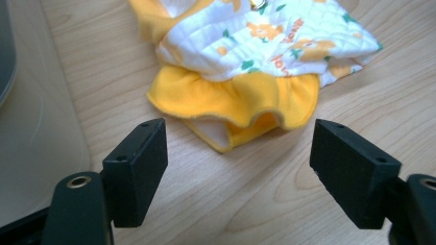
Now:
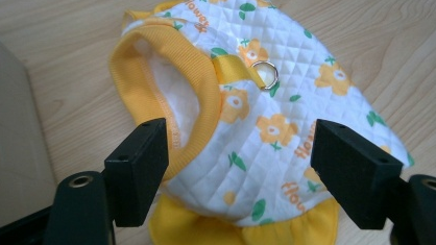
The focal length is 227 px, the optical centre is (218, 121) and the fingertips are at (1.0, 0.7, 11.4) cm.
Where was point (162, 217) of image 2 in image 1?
[160, 80]
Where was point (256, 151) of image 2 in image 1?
[246, 39]
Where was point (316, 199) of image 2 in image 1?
[299, 70]
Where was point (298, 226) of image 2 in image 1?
[283, 85]
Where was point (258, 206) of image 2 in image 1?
[247, 62]
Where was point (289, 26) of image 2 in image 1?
out of view
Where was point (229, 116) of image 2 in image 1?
out of view
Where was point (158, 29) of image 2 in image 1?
out of view
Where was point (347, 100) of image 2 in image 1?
[326, 6]
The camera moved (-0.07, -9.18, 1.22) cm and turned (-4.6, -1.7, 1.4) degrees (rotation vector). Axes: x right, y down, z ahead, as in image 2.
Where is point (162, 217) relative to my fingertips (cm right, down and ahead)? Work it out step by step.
In image 1: (160, 80)
Lens distortion: small
With the camera's turn undone = (160, 80) rotated by (4.6, 1.7, -1.4) degrees = (165, 63)
Parallax in y = 63 − 217 = -154 px
Pixels from centre = 63 − 121 = -58 px
Depth = (focal length × move down − pixels from centre × move ahead) / parallax = (227 × (-9.18) − (-58) × 1.22) / (-154) = (-2083.86 − (-70.76)) / (-154) = -2013.1 / (-154) = 13.1 cm
Right of the camera = (x − centre x) × depth / focal length = (162 − 218) × 13.1 / 227 = -3.2 cm
Down from the camera = (y − centre y) × depth / focal length = (217 − 121) × 13.1 / 227 = 5.5 cm
From the fingertips = (right, down, depth) − fingertips = (-3.2, 5.5, 13.1) − (1.0, 0.7, 11.4) = (-4.2, 4.8, 1.7) cm
Between the fingers? no
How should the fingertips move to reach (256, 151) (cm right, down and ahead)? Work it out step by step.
In image 1: (246, 39)
Lens distortion: small
With the camera's turn undone = (246, 39) rotated by (4.6, 1.7, -1.4) degrees = (252, 17)
Parallax in y = 17 − 151 = -134 px
Pixels from centre = 17 − 121 = -104 px
Depth = (focal length × move down − pixels from centre × move ahead) / parallax = (227 × (-9.18) − (-104) × 1.22) / (-134) = (-2083.86 − (-126.88)) / (-134) = -1956.98 / (-134) = 14.6 cm
Right of the camera = (x − centre x) × depth / focal length = (256 − 218) × 14.6 / 227 = 2.4 cm
Down from the camera = (y − centre y) × depth / focal length = (151 − 121) × 14.6 / 227 = 1.9 cm
From the fingertips = (right, down, depth) − fingertips = (2.4, 1.9, 14.6) − (1.0, 0.7, 11.4) = (1.4, 1.2, 3.2) cm
Between the fingers? no
